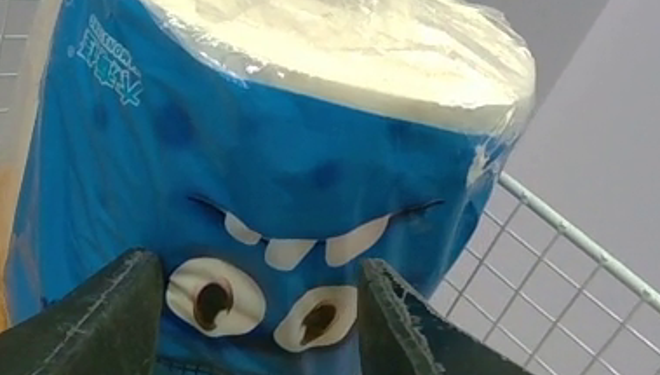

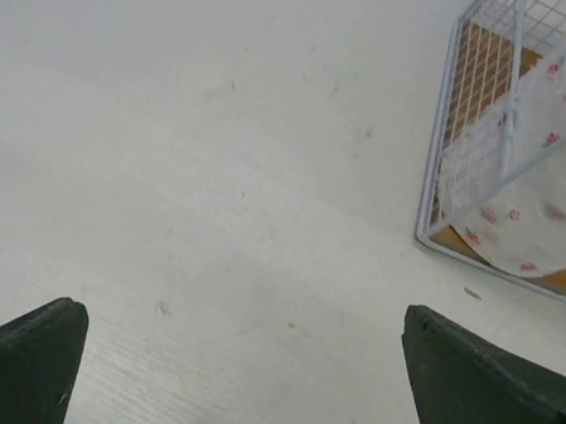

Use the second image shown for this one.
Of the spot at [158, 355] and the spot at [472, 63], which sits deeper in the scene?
spot at [472, 63]
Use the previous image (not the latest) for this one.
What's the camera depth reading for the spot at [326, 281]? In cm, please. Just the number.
14.9
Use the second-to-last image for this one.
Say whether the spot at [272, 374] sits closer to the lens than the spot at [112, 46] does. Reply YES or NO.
NO
